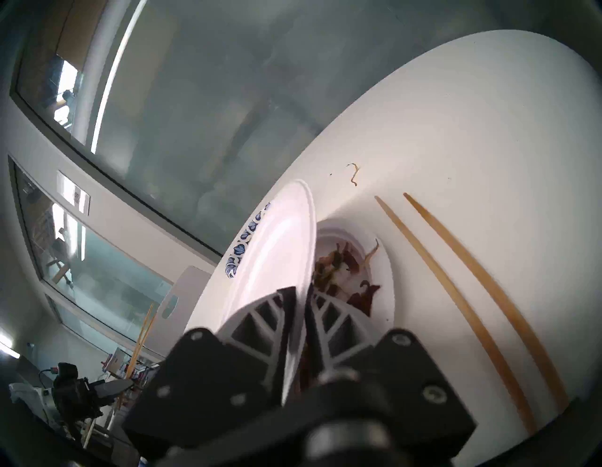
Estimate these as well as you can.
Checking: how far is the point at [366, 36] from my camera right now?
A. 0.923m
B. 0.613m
B.
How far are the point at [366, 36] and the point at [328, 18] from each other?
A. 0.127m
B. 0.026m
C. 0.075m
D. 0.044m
A.
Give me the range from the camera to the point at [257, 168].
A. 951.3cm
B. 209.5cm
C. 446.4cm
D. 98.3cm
D.
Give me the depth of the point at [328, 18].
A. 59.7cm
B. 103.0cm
A.
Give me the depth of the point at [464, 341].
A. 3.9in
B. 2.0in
A.
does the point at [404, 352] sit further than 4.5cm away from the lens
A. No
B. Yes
B.
